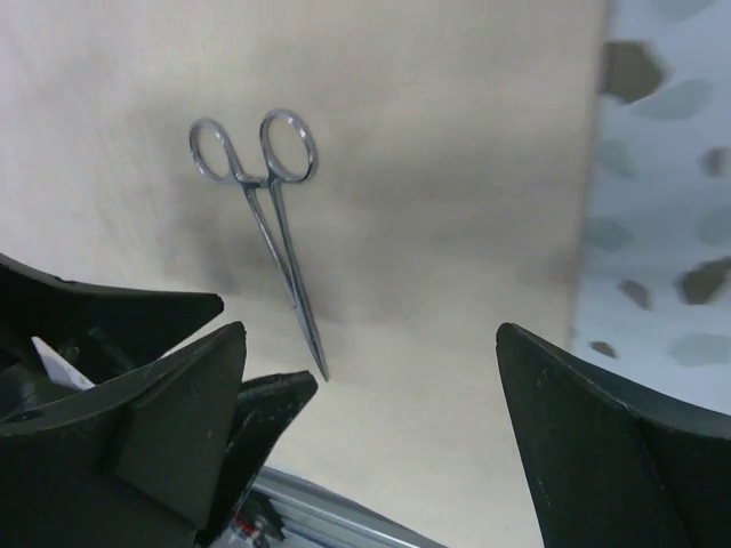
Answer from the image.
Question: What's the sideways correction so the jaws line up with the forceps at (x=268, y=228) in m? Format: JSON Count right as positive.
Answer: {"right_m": -0.052}

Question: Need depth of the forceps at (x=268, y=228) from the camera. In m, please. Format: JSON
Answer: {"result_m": 0.226}

